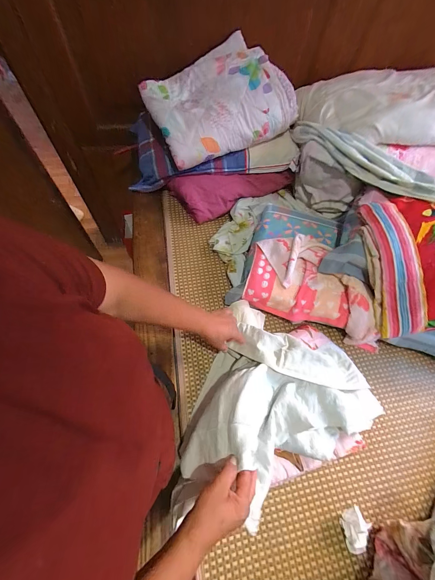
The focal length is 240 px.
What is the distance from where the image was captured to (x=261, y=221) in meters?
0.773

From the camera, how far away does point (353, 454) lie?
56.8cm

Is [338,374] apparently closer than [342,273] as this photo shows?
Yes

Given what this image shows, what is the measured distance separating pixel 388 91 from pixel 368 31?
44.0cm

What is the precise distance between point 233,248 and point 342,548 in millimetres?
765

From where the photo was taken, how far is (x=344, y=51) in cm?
100.0

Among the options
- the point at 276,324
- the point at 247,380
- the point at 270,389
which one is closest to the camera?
the point at 247,380

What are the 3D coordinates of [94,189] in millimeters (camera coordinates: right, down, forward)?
(-615, -504, 1187)

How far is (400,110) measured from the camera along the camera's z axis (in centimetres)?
68.4

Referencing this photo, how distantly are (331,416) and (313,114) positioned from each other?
0.941m

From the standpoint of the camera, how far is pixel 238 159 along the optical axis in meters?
0.852

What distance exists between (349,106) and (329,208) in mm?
301

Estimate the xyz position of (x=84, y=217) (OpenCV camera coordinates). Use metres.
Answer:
(-0.918, -0.499, 1.632)

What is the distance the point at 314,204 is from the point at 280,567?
0.981 metres

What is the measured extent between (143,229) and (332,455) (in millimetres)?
838

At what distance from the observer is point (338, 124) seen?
752 millimetres

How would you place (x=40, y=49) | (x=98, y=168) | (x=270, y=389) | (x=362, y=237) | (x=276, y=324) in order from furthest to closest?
(x=98, y=168) → (x=40, y=49) → (x=276, y=324) → (x=362, y=237) → (x=270, y=389)

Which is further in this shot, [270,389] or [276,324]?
[276,324]

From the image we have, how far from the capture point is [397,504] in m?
0.529

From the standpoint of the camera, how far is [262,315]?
2.287 feet

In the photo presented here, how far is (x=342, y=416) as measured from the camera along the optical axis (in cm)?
54.5

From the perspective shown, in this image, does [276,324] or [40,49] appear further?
[40,49]

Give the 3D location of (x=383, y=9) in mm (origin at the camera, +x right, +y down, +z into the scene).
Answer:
(604, -1020, 863)
